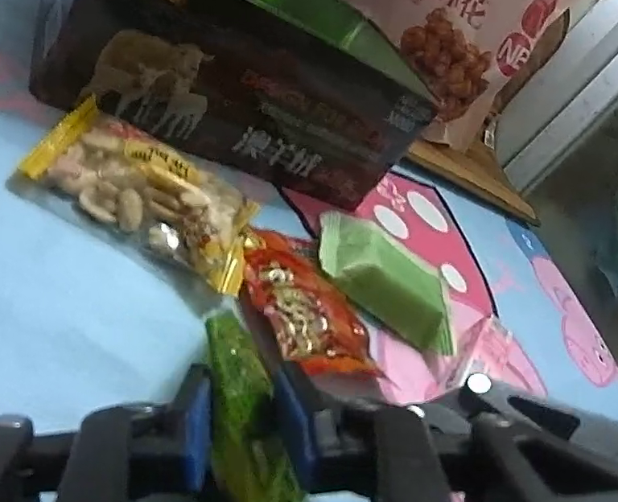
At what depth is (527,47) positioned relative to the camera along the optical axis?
1.695 feet

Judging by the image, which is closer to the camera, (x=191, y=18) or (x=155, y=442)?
(x=155, y=442)

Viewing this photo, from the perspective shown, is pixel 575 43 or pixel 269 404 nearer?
pixel 269 404

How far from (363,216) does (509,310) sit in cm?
13.9

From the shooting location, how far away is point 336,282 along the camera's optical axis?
278 millimetres

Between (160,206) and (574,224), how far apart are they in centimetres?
64.7

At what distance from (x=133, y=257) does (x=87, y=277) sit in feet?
0.080

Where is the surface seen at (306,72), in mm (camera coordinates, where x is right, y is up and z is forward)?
(0, 83, 273)

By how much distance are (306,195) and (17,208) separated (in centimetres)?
17.5

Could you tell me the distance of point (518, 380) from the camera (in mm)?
356

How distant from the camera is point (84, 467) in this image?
0.257ft

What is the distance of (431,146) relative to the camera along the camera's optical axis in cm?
54.5

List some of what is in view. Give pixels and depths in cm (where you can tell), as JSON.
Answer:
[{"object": "peanut packet", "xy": [142, 189], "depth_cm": 22.0}, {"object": "green snack packet", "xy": [249, 435], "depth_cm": 14.7}, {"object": "red snack packet", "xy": [304, 319], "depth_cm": 23.6}, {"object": "light green packet", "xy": [389, 278], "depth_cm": 28.6}, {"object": "dark open box", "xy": [230, 73], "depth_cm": 26.2}, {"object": "small pink packet", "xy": [493, 359]}]

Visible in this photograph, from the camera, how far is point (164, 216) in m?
0.221

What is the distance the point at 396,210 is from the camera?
0.403 metres

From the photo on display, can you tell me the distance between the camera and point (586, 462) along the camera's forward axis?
0.272 ft

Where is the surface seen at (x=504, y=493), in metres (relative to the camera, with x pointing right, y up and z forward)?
(0.030, -0.036, 0.082)

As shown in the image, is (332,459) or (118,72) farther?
(118,72)
